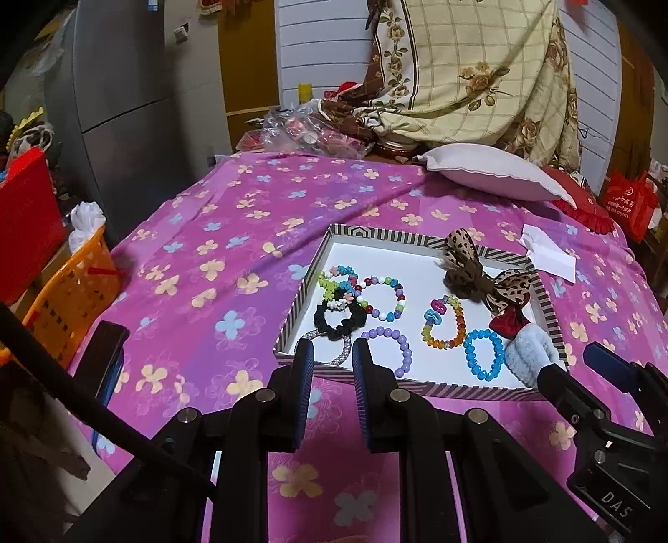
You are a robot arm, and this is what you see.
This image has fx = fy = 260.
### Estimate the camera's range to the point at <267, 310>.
316 millimeters.

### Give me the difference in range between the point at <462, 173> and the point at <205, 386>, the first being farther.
242 millimeters.

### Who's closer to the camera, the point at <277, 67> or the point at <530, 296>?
The point at <530, 296>.

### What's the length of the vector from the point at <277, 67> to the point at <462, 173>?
1060 millimeters.

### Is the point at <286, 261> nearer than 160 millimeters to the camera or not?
No.

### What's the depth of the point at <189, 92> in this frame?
1050 millimeters.

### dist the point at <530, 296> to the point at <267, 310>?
383 millimeters.

